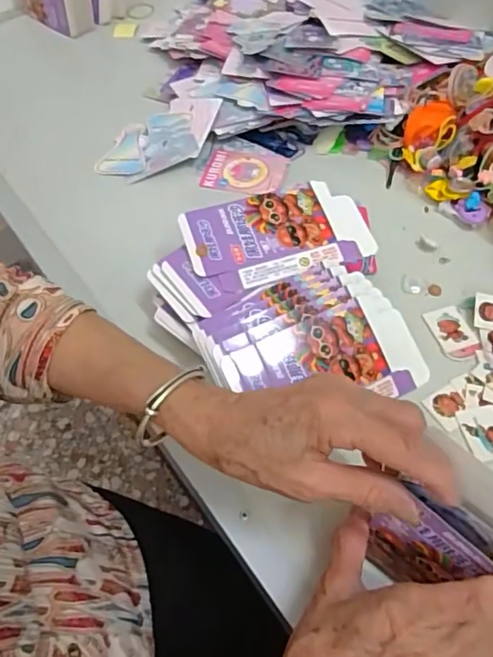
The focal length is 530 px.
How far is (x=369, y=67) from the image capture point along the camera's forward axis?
607mm

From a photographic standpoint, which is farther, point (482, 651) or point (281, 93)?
point (281, 93)

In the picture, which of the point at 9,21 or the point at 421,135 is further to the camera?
the point at 9,21

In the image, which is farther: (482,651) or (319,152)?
(319,152)

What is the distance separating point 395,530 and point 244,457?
0.11 m

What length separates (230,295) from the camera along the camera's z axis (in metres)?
0.42

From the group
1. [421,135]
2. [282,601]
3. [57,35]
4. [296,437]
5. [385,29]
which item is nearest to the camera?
[296,437]

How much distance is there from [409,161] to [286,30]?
0.26 meters

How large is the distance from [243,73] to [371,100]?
0.515 feet

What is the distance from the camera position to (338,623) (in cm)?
28.0

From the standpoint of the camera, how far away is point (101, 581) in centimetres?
38.4

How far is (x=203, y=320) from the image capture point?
1.320 feet

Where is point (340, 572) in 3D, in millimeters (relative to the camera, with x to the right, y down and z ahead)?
(54, 140, 307)

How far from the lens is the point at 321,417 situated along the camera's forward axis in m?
0.26

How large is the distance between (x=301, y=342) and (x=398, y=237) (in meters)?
0.18

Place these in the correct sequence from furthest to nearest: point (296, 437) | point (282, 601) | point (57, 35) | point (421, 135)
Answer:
point (57, 35) → point (421, 135) → point (282, 601) → point (296, 437)

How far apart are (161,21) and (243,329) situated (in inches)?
23.50

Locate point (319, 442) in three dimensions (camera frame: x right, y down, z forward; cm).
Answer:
(3.6, 5.7, 26.6)

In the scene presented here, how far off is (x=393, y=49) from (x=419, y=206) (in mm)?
233

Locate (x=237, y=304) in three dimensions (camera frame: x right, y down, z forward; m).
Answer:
(-0.007, -0.019, 0.410)

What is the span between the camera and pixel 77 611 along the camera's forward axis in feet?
1.16

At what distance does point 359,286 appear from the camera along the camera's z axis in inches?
16.89

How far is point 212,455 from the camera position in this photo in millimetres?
287
